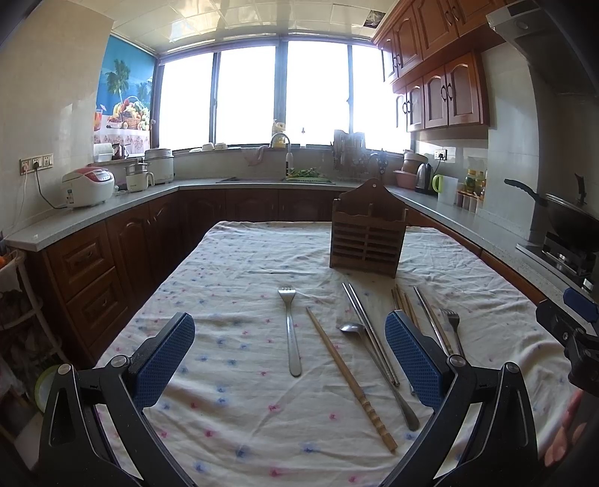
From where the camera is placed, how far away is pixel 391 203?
44.3 cm

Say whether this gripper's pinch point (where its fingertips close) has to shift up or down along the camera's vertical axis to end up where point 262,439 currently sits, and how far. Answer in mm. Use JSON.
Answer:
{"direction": "down", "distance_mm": 133}

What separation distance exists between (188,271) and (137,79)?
226.8 cm

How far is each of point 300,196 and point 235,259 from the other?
1.020 metres

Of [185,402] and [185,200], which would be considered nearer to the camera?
[185,402]

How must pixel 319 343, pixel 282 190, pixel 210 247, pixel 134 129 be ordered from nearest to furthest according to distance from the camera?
pixel 319 343 < pixel 210 247 < pixel 282 190 < pixel 134 129

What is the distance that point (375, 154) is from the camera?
1653 mm

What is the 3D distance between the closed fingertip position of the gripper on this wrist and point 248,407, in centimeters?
13.6

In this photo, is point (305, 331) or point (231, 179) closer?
point (305, 331)

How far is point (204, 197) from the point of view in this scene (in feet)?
4.805

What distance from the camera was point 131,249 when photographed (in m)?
1.008

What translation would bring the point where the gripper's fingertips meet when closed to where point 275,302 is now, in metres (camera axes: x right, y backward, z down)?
(-0.020, -0.222, 0.054)

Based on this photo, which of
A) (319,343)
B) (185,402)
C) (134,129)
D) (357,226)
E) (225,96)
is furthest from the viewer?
(225,96)

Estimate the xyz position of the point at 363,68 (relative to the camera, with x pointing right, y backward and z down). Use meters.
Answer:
(0.734, -1.679, -1.734)

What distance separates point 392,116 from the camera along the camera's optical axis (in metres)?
1.727

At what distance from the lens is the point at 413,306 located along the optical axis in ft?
1.097

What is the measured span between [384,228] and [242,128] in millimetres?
2020

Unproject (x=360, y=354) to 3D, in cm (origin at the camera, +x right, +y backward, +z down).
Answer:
(8.8, -24.9, 13.2)

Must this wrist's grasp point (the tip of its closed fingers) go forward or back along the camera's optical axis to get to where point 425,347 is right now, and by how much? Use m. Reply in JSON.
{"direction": "back", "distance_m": 0.060}

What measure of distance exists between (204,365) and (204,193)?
140.1 cm

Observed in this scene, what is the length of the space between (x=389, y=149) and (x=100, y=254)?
7.709 feet

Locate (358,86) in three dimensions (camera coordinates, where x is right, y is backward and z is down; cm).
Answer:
(66.9, -176.1, -152.4)

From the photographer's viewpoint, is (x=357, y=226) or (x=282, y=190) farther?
(x=282, y=190)

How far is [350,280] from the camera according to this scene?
0.423m

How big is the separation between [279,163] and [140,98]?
1578 millimetres

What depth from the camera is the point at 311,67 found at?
172.4 cm

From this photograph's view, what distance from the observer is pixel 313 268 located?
0.467 metres
